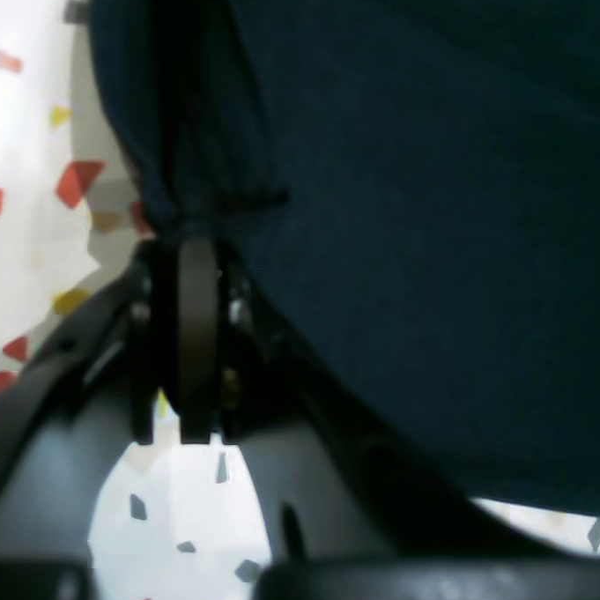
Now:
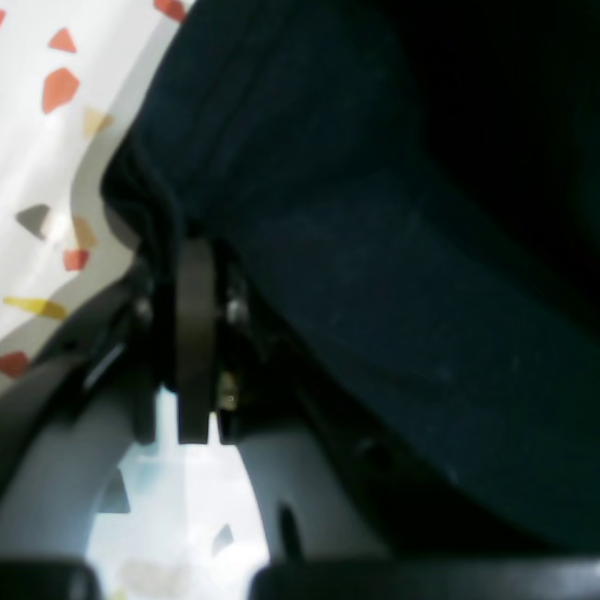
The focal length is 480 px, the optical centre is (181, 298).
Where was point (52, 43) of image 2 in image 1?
out of view
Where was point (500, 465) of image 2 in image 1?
[513, 7]
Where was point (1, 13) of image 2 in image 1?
out of view
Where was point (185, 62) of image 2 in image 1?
out of view
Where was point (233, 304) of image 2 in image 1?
on the gripper
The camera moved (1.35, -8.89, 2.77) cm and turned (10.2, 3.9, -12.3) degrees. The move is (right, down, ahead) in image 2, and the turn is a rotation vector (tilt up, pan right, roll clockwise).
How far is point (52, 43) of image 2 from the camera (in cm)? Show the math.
Match in image 1: out of view, so can't triangulate
Depth by eye ≈ 11.5 cm
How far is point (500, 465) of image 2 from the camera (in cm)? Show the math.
Match in image 1: (513, 7)
Lens distortion: small
With the camera's turn undone = (513, 7) rotated by (-10.2, -3.9, 12.3) degrees = (485, 186)
Disparity in y = 186 - 465 = -279 px
Pixels from centre = 186 - 298 = -112 px
Depth = (focal length · move down - pixels from centre · move ahead) / disparity = (480 · (-8.89) - (-112) · 2.77) / (-279) = (-4267.2 - (-310.24)) / (-279) = -3956.96 / (-279) = 14.2 cm
